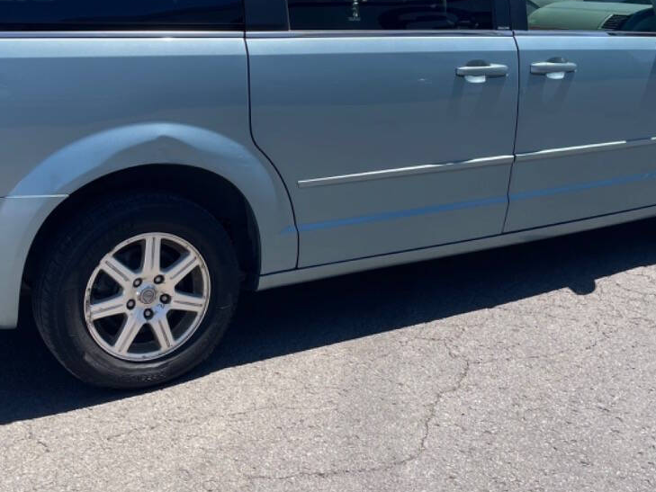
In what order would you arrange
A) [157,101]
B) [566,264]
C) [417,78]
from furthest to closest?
[566,264] → [417,78] → [157,101]

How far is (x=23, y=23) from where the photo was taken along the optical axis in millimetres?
3170

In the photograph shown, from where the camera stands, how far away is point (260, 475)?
124 inches

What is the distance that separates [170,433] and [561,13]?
282 centimetres

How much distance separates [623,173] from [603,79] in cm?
54

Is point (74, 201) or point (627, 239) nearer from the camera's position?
point (74, 201)

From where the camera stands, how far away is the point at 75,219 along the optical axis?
3380 millimetres

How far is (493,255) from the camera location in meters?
5.41

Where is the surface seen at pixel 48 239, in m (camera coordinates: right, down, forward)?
(-1.05, -0.02, 3.42)

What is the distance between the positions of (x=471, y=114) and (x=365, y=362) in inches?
47.7

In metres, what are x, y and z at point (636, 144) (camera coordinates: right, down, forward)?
(1.58, -0.53, 4.83)

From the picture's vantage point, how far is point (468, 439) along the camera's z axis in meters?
3.40

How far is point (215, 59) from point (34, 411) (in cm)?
152

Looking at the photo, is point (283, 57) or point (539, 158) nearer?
point (283, 57)

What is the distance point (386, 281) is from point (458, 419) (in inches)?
61.2

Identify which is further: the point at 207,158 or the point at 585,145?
the point at 585,145

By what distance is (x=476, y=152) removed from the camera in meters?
4.27

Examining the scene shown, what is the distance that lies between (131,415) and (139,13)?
1.53 m

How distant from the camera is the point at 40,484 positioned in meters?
3.07

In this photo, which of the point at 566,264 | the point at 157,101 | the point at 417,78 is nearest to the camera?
the point at 157,101

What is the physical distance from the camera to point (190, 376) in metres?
3.88

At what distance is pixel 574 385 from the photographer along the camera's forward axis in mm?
3821

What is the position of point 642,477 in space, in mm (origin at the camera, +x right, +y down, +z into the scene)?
(1049, 770, 3192)
